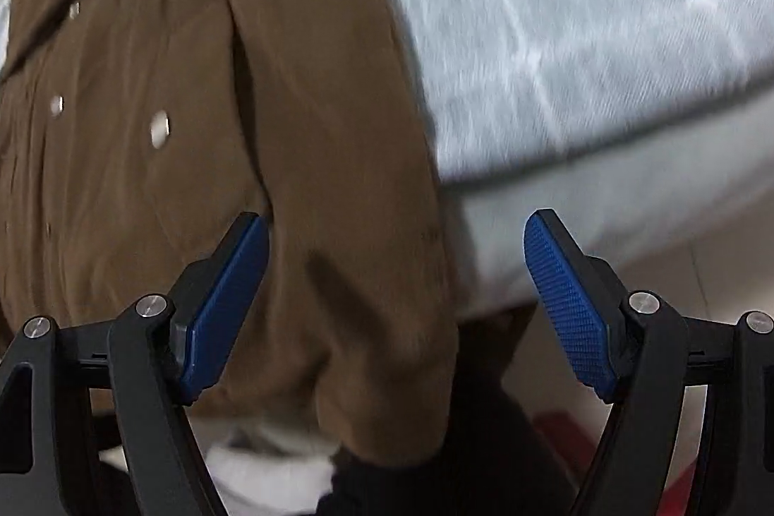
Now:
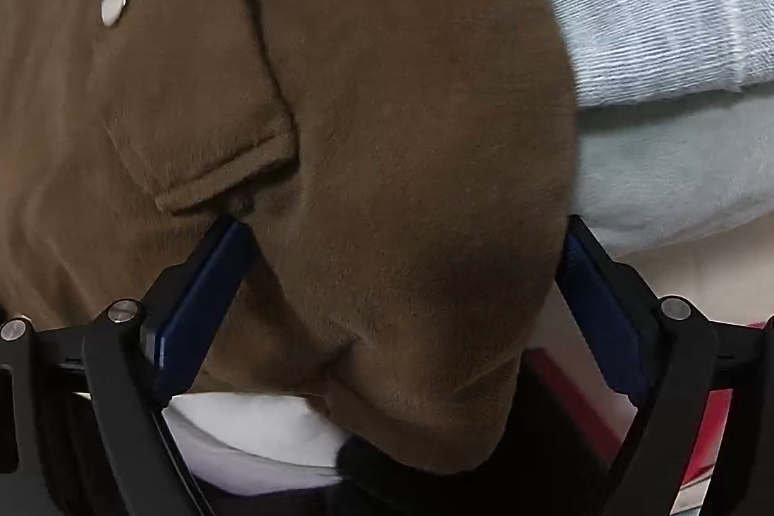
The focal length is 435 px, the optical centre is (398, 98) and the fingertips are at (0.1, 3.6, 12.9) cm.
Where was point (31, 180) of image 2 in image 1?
[97, 253]
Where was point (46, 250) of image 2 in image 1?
[107, 301]
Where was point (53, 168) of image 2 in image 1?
[116, 244]
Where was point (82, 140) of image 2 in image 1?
[138, 227]
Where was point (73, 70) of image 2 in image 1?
[130, 178]
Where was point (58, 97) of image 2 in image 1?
[118, 196]
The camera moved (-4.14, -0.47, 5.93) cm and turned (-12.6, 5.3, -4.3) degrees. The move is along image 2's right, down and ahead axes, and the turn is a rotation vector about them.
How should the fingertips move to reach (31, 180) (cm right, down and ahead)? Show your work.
Same point in image 1: (97, 253)
Lens distortion: too large to triangulate
Depth ≈ 14.7 cm
Right of the camera ≈ -17.3 cm
Down from the camera ≈ 3.9 cm
From the fingertips = (right, down, depth) - fingertips = (-17.3, 3.9, 14.7) - (0.1, 3.6, 12.9) = (-17.4, 0.3, 1.8) cm
Between the fingers? no
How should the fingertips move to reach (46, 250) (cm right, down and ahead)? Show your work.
Same point in image 1: (107, 301)
Lens distortion: too large to triangulate
Depth ≈ 14.0 cm
Right of the camera ≈ -16.1 cm
Down from the camera ≈ 7.0 cm
From the fingertips = (right, down, depth) - fingertips = (-16.1, 7.0, 14.0) - (0.1, 3.6, 12.9) = (-16.2, 3.4, 1.1) cm
Between the fingers? no
